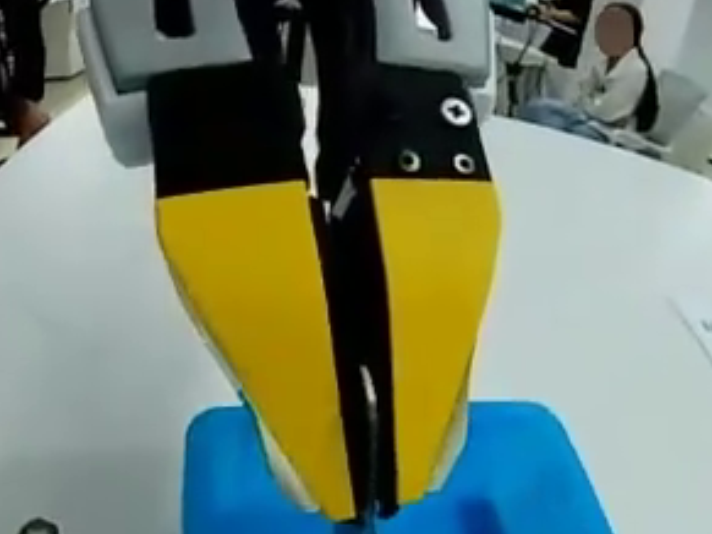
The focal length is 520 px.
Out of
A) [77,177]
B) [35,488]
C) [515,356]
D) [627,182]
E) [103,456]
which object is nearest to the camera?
[35,488]

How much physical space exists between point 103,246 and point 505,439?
26.3 cm

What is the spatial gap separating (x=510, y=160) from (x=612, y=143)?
5.447 feet

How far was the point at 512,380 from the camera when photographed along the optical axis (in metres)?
0.255

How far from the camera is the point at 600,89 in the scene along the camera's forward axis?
200.0 cm

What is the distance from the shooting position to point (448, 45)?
8.6cm

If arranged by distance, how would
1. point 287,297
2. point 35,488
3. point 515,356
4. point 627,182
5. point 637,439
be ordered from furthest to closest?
point 627,182 → point 515,356 → point 637,439 → point 35,488 → point 287,297

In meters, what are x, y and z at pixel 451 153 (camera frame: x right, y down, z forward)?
(0.015, -0.018, 0.079)

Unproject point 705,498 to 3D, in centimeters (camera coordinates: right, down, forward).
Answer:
(18.0, 11.0, 20.0)

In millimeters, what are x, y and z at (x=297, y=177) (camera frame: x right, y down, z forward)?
(-8, -12, 70)

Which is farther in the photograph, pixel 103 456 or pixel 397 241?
pixel 103 456

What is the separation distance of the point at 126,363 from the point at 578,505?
20.0 centimetres

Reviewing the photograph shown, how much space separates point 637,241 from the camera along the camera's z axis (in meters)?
0.451

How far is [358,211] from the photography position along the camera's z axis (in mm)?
76

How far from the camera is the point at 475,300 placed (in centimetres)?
7.3

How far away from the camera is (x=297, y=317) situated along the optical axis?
66 millimetres

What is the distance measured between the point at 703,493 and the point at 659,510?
1.52 inches

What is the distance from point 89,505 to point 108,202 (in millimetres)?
253

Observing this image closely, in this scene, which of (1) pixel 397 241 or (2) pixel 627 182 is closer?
(1) pixel 397 241

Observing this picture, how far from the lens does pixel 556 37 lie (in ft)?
6.700

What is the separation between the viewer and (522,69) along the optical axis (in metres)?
2.095

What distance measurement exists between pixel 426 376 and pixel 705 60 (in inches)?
173.00

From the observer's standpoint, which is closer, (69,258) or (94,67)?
(94,67)
